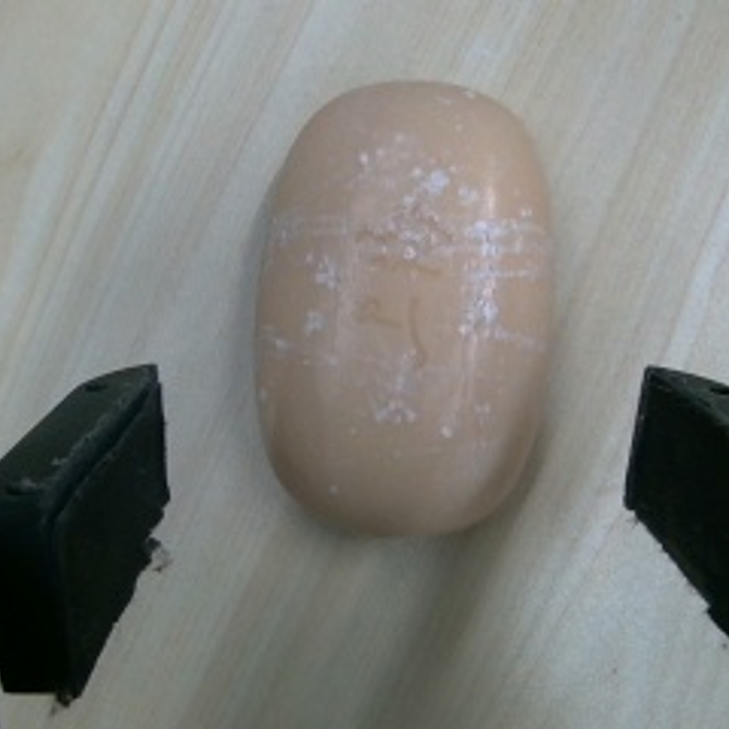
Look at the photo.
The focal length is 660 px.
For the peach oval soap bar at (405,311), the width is 5.6cm.
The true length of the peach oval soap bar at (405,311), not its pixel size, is 8.8cm.
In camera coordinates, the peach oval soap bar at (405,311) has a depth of 12.1cm.
